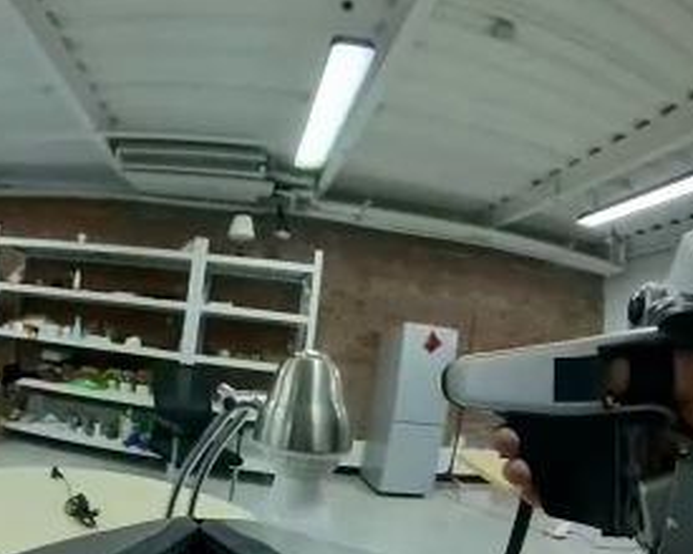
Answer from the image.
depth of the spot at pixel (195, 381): 2.51 m.
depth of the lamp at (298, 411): 0.20 m.
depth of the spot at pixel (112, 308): 3.03 m.
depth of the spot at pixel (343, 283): 3.86 m.
